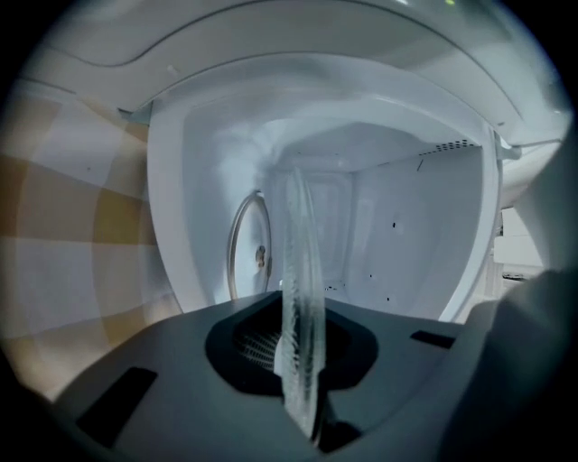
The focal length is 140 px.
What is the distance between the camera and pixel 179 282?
0.072 metres

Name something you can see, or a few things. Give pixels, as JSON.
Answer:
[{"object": "roller ring", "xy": [246, 244]}]

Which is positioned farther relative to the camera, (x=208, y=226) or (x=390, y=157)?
(x=390, y=157)

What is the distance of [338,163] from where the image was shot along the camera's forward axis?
238mm

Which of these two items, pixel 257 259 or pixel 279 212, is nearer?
pixel 257 259

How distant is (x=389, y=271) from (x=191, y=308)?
9.65 inches

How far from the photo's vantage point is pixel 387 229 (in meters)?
0.187

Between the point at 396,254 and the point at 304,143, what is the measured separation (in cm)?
19.9

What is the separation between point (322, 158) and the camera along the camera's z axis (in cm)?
22.9

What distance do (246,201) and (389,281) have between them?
0.757 ft

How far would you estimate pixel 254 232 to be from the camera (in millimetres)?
185

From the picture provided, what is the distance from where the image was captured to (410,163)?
0.112 m

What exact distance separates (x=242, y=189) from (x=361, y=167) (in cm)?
20.6

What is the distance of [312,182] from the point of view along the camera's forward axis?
301mm

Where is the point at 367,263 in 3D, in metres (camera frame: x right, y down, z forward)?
(0.152, 0.067, 0.243)

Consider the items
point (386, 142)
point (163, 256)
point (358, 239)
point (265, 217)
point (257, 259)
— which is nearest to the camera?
point (163, 256)

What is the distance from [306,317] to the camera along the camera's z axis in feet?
0.247

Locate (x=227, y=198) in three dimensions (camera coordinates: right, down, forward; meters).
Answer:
(-0.059, -0.029, 0.120)
